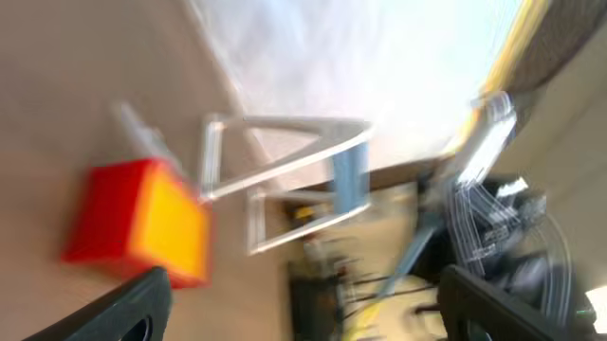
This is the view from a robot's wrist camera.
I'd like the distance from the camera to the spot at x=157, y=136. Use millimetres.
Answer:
385
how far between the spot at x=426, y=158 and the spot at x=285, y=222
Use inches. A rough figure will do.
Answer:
23
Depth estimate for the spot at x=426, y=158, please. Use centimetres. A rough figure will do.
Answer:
118
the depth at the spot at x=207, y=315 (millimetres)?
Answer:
429
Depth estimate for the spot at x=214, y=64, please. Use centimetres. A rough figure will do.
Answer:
65
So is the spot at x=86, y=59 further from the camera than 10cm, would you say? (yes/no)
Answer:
Yes.
